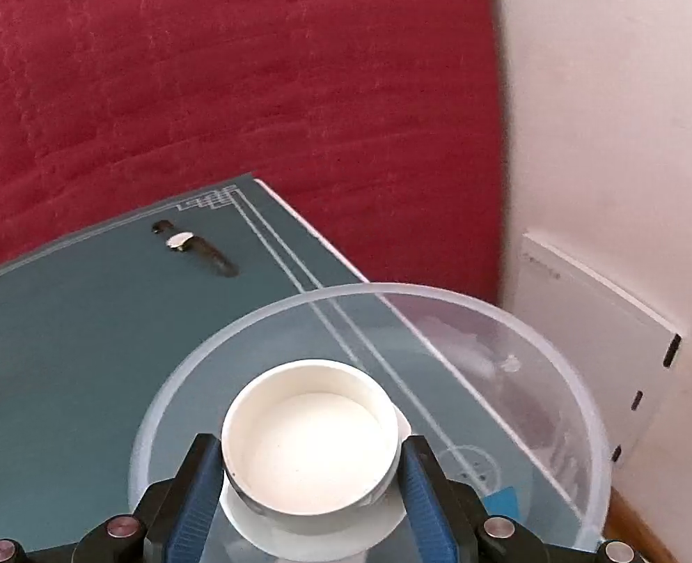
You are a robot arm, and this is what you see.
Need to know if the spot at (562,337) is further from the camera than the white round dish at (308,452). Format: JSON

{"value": true}

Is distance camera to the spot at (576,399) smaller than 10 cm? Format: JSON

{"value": false}

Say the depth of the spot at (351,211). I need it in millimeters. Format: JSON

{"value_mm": 718}

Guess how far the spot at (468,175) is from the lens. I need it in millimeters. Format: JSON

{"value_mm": 792}

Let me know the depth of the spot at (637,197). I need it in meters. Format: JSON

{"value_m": 0.574}

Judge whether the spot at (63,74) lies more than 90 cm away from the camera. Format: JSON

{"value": false}

